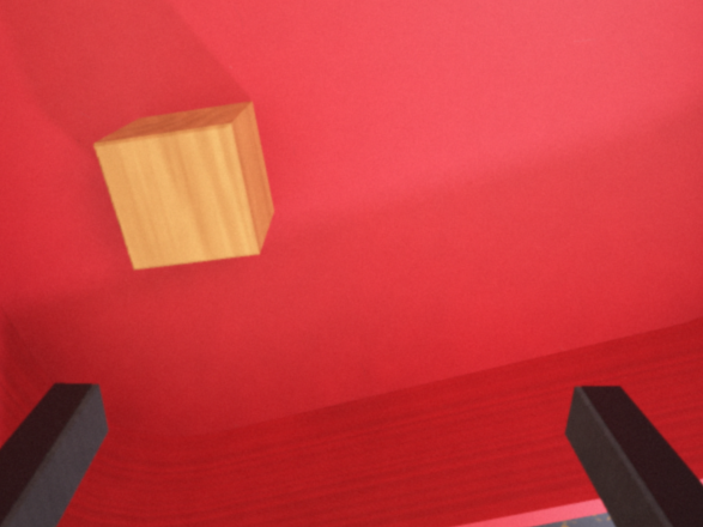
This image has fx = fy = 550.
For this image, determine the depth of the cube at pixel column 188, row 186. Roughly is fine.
about 5 in
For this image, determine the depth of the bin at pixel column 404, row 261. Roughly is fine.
about 7 in
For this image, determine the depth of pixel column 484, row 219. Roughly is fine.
about 7 in
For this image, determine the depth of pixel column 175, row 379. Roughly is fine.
about 8 in
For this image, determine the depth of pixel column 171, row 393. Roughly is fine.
about 8 in
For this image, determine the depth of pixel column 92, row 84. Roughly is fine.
about 6 in
